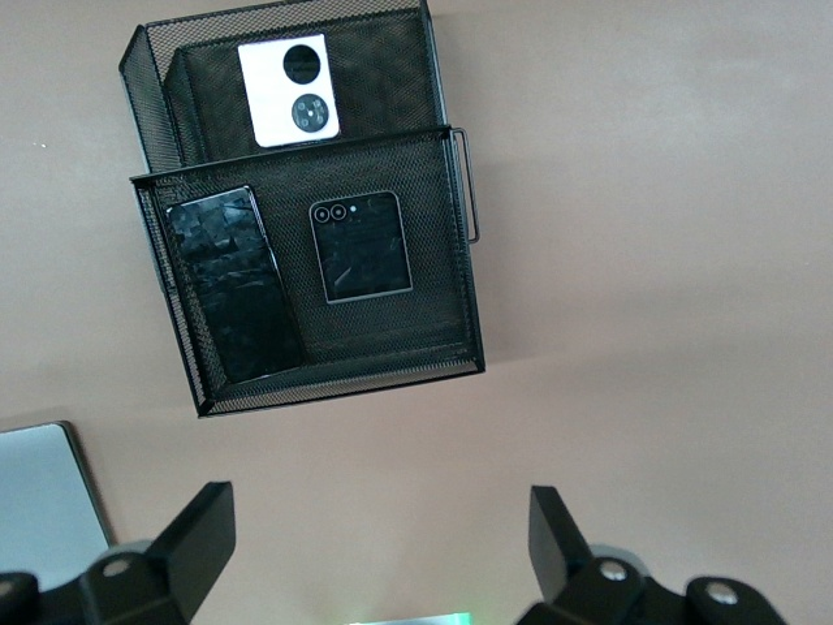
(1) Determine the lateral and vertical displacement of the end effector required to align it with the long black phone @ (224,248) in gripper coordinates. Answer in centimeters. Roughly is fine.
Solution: 15 cm left, 8 cm up
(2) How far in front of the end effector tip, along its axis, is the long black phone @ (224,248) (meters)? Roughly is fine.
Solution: 0.26 m
